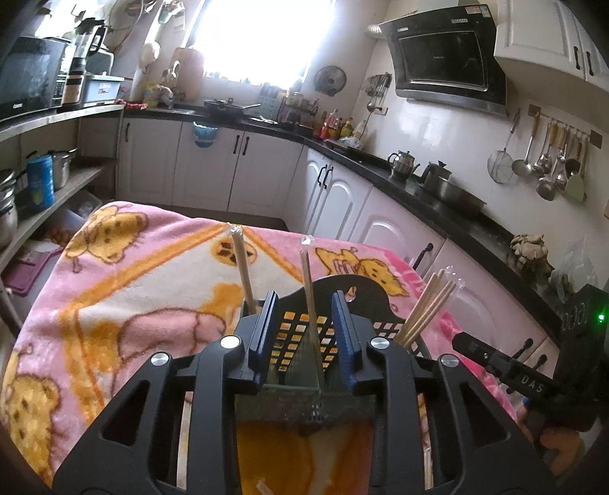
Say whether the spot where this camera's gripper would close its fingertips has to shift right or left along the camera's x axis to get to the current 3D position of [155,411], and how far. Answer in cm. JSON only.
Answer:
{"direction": "left", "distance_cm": 4.2}

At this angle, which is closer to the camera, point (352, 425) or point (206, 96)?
point (352, 425)

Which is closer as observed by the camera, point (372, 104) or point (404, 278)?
point (404, 278)

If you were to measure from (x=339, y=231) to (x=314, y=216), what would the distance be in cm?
27.6

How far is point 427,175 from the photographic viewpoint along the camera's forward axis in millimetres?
1009

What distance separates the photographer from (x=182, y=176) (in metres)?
1.331

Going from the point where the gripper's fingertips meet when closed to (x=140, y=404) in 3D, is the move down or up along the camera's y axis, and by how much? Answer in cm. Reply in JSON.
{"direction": "down", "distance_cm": 1.7}

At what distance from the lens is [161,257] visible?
1.136 feet

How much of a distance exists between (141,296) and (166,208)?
138.5 centimetres

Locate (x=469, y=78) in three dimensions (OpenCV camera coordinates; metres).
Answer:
(0.837, -0.830, 0.733)

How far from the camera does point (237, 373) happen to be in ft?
0.217

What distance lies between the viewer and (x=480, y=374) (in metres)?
0.299

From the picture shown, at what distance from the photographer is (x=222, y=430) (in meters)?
0.042

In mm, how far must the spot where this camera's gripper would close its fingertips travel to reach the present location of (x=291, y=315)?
78

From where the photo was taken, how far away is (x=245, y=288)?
0.571ft

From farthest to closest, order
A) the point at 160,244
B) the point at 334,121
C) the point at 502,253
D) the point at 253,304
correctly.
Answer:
the point at 334,121 → the point at 502,253 → the point at 160,244 → the point at 253,304

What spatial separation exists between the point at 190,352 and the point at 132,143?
4.845 feet

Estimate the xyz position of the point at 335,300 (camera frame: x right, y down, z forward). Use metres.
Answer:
(0.015, 0.027, 0.108)

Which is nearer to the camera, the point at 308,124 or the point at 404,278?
the point at 404,278

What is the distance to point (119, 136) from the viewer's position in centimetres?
99.3

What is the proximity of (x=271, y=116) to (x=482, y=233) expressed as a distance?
1.778m

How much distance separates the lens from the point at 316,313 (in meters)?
0.197

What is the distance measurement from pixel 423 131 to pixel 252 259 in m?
1.365

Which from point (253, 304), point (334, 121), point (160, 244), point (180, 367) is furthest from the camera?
point (334, 121)

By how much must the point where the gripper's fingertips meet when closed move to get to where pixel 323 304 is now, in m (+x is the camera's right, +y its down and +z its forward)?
(0.016, 0.017, 0.062)

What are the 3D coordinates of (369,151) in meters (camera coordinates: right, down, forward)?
(0.516, -0.726, 1.719)

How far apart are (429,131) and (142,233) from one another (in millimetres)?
1494
